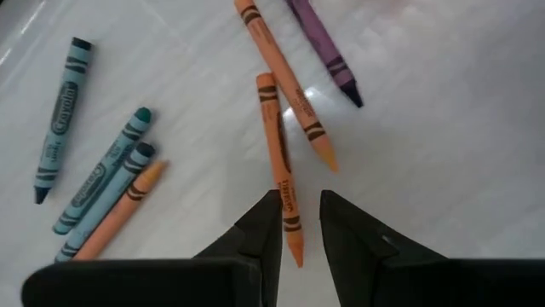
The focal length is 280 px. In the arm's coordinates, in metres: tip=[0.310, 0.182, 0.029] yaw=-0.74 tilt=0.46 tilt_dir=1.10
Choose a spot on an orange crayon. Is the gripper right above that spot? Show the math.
Orange crayon: at (279, 162)
Where the gripper would land: (302, 200)
Offset right in the picture ≈ -0.010 m
Offset up in the picture ≈ 0.017 m
Picture right, in the arm's axes = (cos(yaw), sin(yaw)) = (cos(-0.74), sin(-0.74)) = (0.738, -0.674)
Picture up, in the arm's axes = (-sin(yaw), cos(yaw)) = (0.674, 0.738)
Move = offset right × picture right + offset up × picture up = -0.010 × (0.738, -0.674) + 0.017 × (0.674, 0.738) = (0.004, 0.019) m
Goal = tip + move = (0.310, 0.182) + (0.004, 0.019) = (0.314, 0.201) m
Length of the move = √(0.004² + 0.019²) = 0.019 m
Lined up (within 0.02 m)? 0.019 < 0.02, so yes
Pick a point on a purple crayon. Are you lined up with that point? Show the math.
Purple crayon: at (326, 47)
Where the gripper would land: (302, 200)
Offset right in the picture ≈ 0.012 m
Offset up in the picture ≈ 0.067 m
Picture right, in the arm's axes = (cos(yaw), sin(yaw)) = (cos(-0.74), sin(-0.74)) = (0.738, -0.674)
Picture up, in the arm's axes = (-sin(yaw), cos(yaw)) = (0.674, 0.738)
Move = offset right × picture right + offset up × picture up = 0.012 × (0.738, -0.674) + 0.067 × (0.674, 0.738) = (0.054, 0.041) m
Goal = tip + move = (0.310, 0.182) + (0.054, 0.041) = (0.364, 0.223) m
Length of the move = √(0.054² + 0.041²) = 0.068 m
Lined up (within 0.02 m)? 0.068 ≥ 0.02, so no
